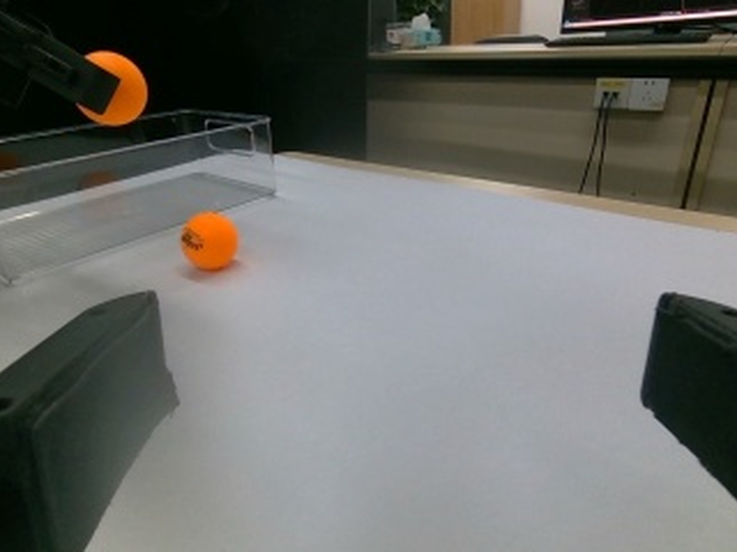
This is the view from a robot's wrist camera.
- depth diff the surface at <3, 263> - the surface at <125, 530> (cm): 16.6
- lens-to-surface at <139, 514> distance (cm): 17.5
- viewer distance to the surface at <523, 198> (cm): 45.2
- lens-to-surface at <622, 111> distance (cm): 136.2
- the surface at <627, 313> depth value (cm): 27.6
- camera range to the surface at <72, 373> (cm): 6.2
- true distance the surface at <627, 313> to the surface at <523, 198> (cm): 19.8
